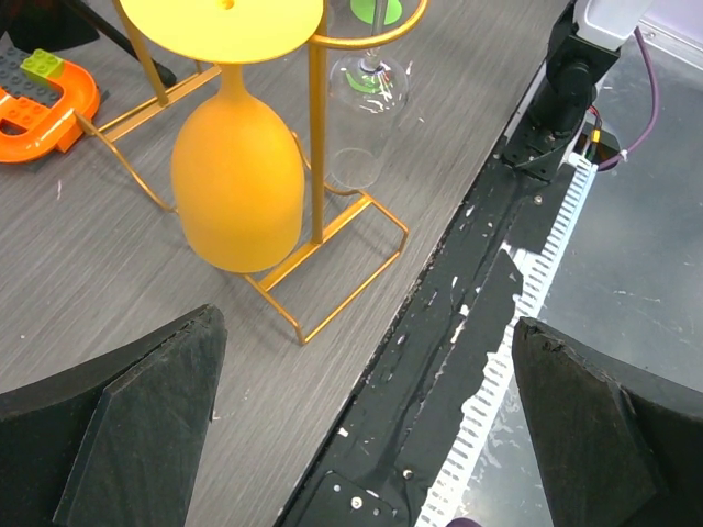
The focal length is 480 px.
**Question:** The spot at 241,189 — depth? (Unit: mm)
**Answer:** ~251 millimetres

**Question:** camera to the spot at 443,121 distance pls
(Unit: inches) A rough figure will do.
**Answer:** ~24 inches

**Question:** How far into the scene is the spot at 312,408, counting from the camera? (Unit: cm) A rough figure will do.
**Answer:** ~45 centimetres

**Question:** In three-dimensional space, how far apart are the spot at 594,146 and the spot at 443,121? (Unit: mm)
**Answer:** ~208 millimetres

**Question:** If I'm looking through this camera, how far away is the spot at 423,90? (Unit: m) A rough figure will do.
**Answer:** ~0.62 metres

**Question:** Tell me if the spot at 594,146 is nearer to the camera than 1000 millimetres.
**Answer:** yep

